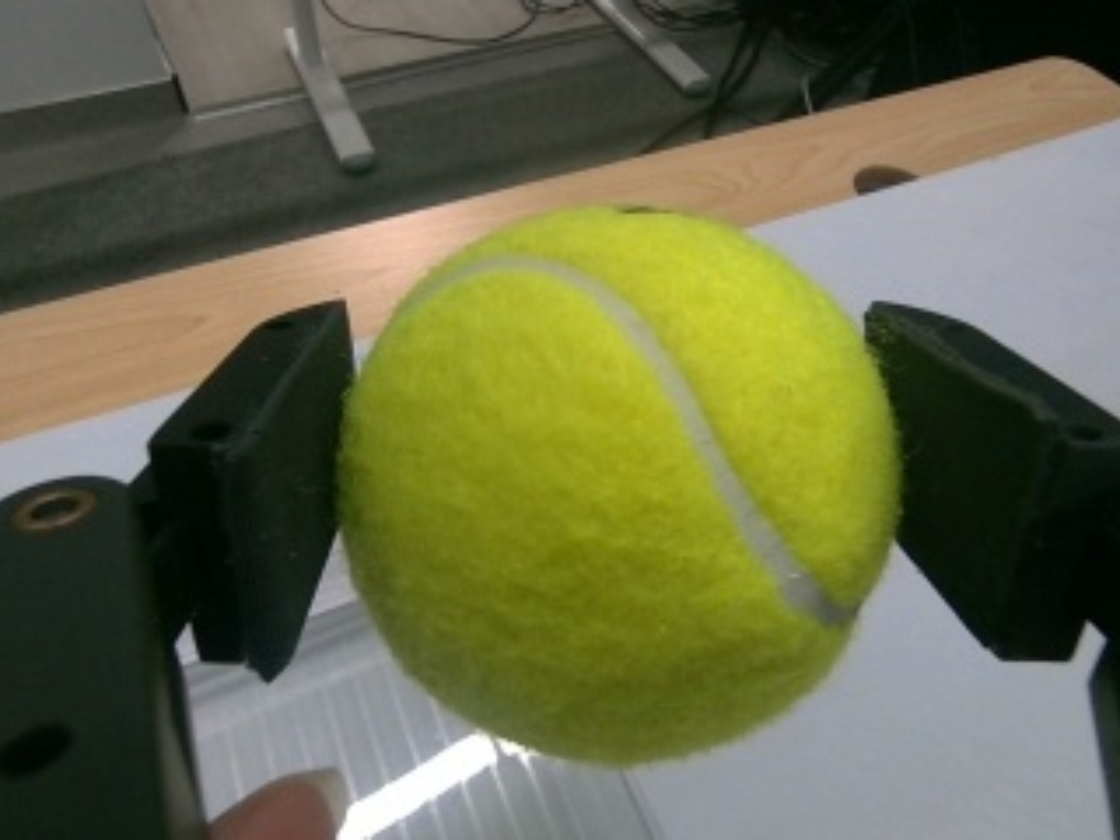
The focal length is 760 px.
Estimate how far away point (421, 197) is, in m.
1.427
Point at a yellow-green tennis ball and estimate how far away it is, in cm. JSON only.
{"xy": [621, 449], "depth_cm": 7.7}
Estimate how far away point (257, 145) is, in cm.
148.7
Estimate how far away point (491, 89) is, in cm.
167.3
